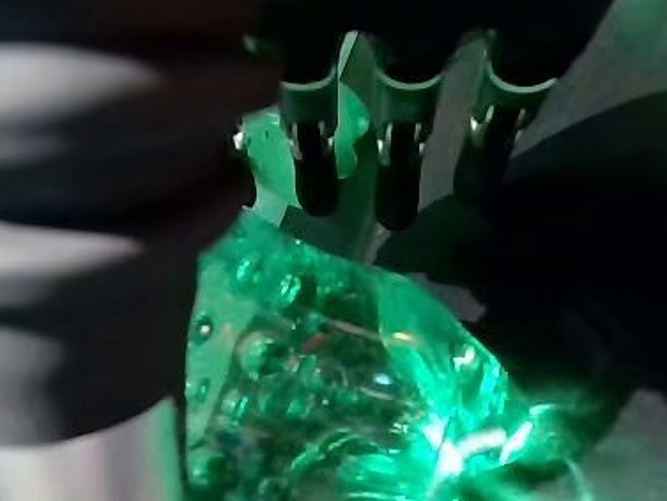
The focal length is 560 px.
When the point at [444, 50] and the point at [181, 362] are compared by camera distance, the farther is the point at [444, 50].
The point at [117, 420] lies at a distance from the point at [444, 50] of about 84 mm.
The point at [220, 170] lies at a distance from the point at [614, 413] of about 101 mm.
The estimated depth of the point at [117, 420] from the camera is 64 mm.
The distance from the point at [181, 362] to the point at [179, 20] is 38 mm.
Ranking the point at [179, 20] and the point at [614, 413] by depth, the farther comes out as the point at [614, 413].
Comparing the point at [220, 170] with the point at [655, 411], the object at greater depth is the point at [655, 411].
